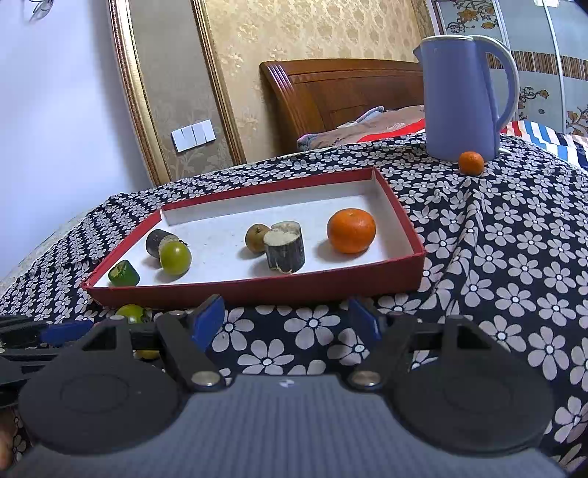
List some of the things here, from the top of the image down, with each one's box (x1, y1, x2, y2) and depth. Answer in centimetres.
1. blue plastic pitcher: [414, 35, 519, 162]; 36.9 cm
2. wooden headboard: [260, 59, 424, 154]; 125.8 cm
3. white light switch: [200, 120, 216, 142]; 104.5 cm
4. white light switch: [191, 123, 207, 146]; 102.8 cm
5. white light switch: [172, 126, 197, 152]; 99.6 cm
6. orange fruit: [458, 151, 485, 176]; 33.2 cm
7. red and white box: [82, 168, 426, 310]; 35.9 cm
8. orange fruit: [327, 208, 376, 254]; 22.7 cm
9. small brown fruit: [245, 224, 270, 253]; 26.5 cm
10. green round fruit: [159, 240, 192, 275]; 26.0 cm
11. green vegetable piece: [108, 260, 140, 287]; 25.3 cm
12. green round fruit: [115, 304, 144, 324]; 19.7 cm

